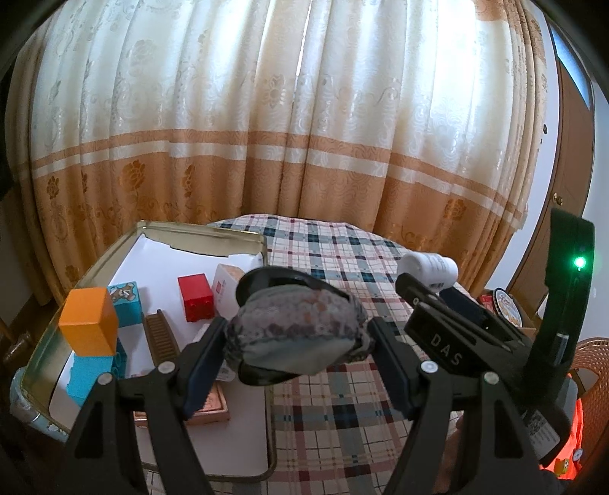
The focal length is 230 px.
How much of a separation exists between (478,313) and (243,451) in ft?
0.70

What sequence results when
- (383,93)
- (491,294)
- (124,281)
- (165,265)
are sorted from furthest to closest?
(491,294), (383,93), (165,265), (124,281)

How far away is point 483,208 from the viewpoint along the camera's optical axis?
0.53 metres

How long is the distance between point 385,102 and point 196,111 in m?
0.41

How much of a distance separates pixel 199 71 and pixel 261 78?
143 mm

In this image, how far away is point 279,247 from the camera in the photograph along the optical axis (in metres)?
0.40

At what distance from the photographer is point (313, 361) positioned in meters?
0.07

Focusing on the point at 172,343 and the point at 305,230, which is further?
the point at 305,230

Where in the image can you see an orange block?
[89,320]

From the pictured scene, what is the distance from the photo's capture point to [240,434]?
0.13 m

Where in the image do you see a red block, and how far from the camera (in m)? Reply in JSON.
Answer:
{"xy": [196, 297], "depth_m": 0.208}

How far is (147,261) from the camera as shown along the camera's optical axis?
0.27 meters

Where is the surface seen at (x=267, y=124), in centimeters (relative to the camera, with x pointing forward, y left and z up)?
(44.2, 6.5, 29.6)

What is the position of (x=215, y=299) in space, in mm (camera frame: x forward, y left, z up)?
(222, 83, -39)

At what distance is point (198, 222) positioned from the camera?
576mm

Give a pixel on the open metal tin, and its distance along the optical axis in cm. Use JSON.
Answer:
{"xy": [198, 232], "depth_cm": 31.2}

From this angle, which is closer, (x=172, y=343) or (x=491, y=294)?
(x=172, y=343)

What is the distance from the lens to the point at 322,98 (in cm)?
39.8

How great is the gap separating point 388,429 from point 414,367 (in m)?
0.15

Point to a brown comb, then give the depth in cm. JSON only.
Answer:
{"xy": [162, 338], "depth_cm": 16.3}

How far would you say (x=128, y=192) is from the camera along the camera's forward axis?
481mm
